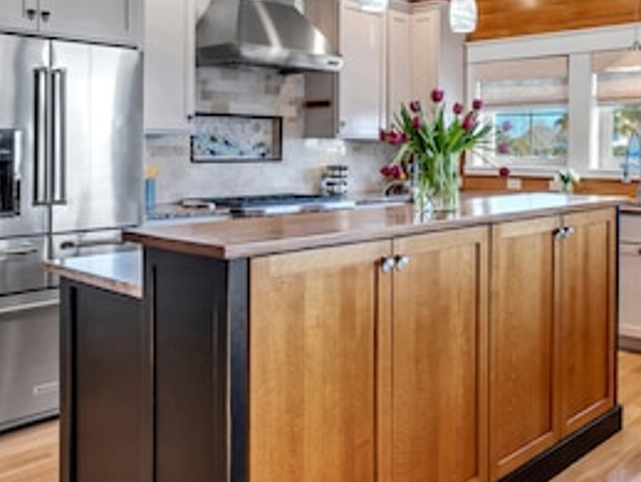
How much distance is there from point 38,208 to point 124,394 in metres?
1.66

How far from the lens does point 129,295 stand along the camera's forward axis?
7.31 feet

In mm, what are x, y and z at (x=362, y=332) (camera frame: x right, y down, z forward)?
(133, 248, 2118)

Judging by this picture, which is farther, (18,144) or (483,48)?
(483,48)

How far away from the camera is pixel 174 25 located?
15.3 feet

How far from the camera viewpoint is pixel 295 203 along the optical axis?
16.9ft

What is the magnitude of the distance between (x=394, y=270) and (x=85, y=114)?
7.41ft

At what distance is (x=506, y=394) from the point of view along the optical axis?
2656 millimetres

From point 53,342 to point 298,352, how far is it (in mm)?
2260

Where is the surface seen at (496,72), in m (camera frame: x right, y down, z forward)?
(1.45, -1.38, 5.76)

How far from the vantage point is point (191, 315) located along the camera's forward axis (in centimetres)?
194

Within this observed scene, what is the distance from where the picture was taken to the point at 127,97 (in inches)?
156

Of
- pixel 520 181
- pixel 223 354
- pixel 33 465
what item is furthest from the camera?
pixel 520 181

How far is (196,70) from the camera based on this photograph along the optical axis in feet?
16.8

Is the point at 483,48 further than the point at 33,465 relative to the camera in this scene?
Yes

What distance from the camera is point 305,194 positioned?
19.2ft

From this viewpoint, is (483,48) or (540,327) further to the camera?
(483,48)

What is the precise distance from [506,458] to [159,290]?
1415 millimetres

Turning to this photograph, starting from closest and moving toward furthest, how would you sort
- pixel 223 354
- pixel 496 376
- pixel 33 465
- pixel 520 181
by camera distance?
pixel 223 354
pixel 496 376
pixel 33 465
pixel 520 181

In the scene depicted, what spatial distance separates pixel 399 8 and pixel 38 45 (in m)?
3.08

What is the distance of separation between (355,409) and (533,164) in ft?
13.2

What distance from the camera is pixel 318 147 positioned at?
5.88 meters

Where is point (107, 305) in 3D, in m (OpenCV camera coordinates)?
(-0.61, 0.18, 2.40)
